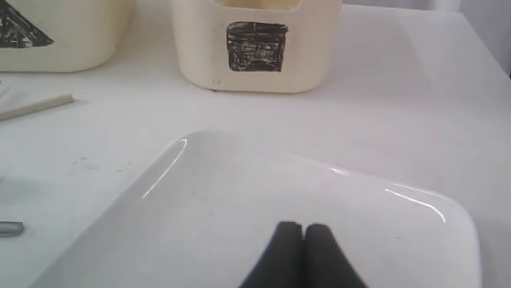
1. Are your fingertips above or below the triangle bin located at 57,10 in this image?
below
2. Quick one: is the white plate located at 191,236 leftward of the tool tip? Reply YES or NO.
YES
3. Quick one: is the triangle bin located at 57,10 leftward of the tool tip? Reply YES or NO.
YES
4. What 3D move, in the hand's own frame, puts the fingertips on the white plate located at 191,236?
7.5 centimetres to the left, then 11.0 centimetres down, then 17.9 centimetres forward
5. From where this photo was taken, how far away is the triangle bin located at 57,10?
44.5 centimetres
